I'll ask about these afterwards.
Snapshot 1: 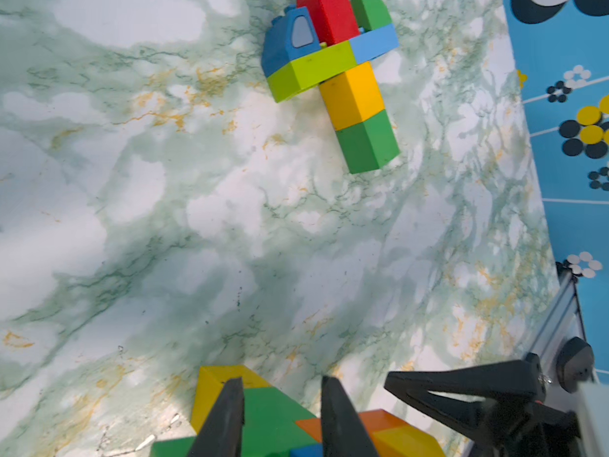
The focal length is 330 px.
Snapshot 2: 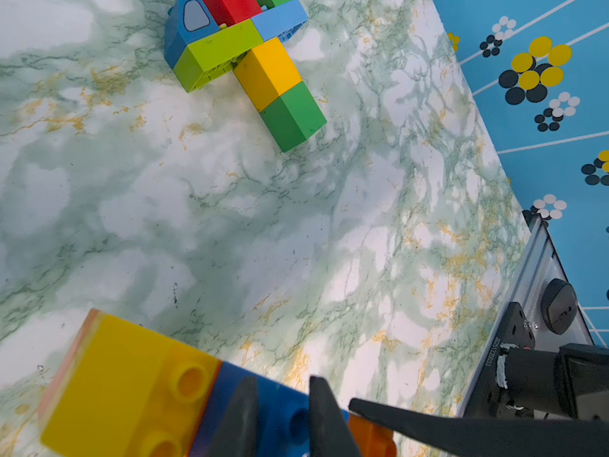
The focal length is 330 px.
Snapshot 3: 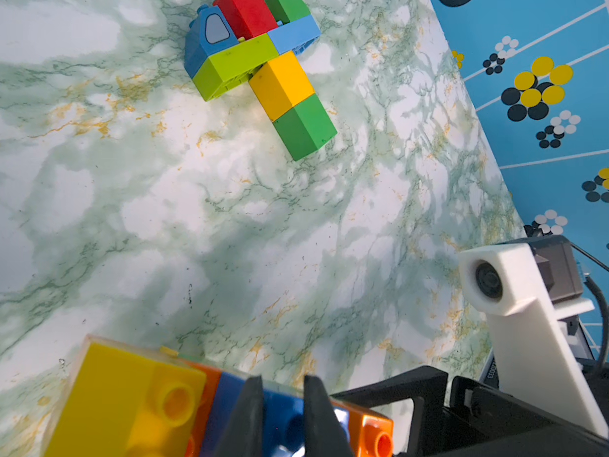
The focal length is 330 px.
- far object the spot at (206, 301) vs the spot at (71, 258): spot at (206, 301)
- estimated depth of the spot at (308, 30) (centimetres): 28.8
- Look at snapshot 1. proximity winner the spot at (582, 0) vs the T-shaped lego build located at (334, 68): T-shaped lego build located at (334, 68)
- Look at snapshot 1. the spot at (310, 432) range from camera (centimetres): 15.4
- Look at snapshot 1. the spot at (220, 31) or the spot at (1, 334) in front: spot at (1, 334)
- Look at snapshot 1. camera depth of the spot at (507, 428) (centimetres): 21.3
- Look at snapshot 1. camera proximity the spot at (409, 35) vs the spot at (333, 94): spot at (333, 94)
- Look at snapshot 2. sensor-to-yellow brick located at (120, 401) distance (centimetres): 8.5
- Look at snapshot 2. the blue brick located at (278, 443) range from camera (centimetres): 9.3
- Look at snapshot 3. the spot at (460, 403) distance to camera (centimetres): 21.1
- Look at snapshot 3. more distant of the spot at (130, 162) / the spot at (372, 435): spot at (130, 162)
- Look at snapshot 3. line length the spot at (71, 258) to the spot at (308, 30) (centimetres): 25.1
